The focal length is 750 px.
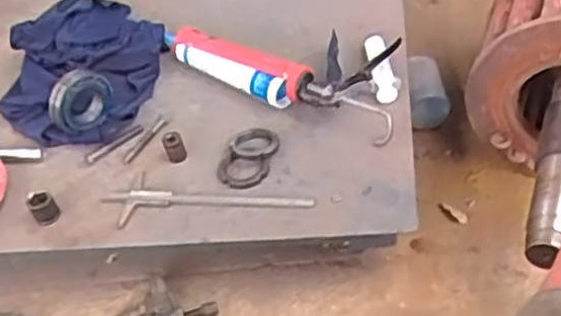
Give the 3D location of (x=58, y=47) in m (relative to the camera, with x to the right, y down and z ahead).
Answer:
(-0.337, -0.168, 1.159)

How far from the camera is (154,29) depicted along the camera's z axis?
1.254 metres

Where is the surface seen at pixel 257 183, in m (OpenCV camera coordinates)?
(-0.031, 0.035, 1.016)

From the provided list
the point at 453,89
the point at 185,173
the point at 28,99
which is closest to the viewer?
the point at 185,173

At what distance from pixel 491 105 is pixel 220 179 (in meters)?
0.395

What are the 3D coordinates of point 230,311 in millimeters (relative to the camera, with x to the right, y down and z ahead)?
(-67, 207, 1006)

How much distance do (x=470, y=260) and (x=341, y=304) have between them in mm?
187

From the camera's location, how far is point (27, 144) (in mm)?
1129

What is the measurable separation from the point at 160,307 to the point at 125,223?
0.122 meters

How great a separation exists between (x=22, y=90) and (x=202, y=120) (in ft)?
0.930

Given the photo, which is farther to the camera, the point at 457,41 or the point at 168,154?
the point at 457,41

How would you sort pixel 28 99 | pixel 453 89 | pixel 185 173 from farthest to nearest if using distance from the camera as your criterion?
pixel 453 89, pixel 28 99, pixel 185 173

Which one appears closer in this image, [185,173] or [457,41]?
[185,173]

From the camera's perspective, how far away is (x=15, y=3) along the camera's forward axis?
1.459 m

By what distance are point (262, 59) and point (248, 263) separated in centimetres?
30.2

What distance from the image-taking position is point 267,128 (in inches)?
42.59

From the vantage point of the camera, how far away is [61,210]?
101.4 cm

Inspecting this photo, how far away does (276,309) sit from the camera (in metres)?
1.003

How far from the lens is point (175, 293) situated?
102.5 centimetres

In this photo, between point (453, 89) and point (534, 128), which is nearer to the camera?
point (534, 128)

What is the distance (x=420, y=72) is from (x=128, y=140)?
0.473 m

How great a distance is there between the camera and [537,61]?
0.966m

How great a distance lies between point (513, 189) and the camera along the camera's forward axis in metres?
1.092
